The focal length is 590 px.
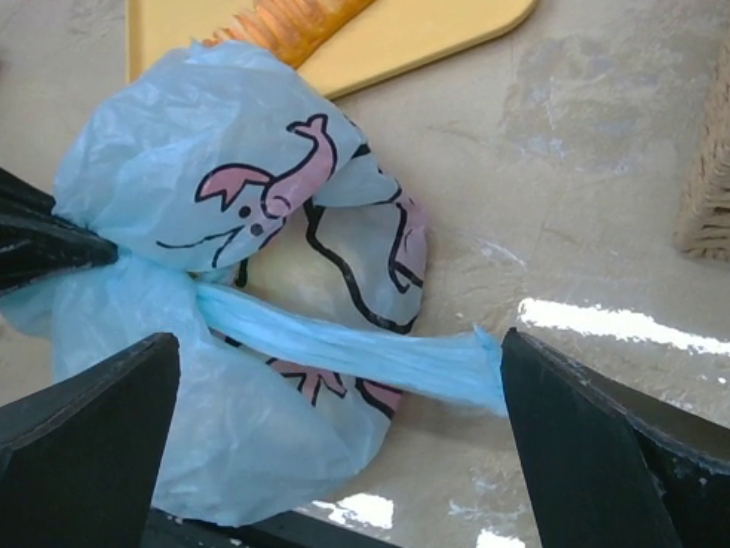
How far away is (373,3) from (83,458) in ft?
1.220

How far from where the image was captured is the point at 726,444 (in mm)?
79

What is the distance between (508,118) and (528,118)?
1.2cm

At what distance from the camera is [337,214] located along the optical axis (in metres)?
0.299

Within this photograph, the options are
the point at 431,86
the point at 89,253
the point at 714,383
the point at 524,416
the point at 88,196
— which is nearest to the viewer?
the point at 524,416

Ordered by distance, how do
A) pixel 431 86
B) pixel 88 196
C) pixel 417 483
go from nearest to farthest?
pixel 88 196 → pixel 417 483 → pixel 431 86

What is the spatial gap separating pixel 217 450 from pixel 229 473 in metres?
0.012

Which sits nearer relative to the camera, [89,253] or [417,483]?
[89,253]

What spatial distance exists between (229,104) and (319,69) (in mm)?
175

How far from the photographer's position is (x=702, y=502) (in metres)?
0.067

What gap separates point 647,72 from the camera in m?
0.319

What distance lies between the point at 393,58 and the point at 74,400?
1.084ft

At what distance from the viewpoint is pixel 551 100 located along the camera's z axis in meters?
0.334

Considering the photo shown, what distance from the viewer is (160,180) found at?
0.226 meters

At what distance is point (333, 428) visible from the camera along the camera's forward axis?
0.867ft

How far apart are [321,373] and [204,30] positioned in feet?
1.024

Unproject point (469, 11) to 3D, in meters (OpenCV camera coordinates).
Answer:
(0.065, -0.164, 0.365)

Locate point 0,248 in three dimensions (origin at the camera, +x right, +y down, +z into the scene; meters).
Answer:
(-0.150, -0.010, 0.233)

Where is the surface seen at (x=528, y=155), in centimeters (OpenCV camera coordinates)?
(9.2, -6.7, 33.0)

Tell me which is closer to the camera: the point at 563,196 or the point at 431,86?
the point at 563,196

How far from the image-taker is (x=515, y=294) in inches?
12.33

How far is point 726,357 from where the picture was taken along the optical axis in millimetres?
272

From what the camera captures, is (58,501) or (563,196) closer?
(58,501)
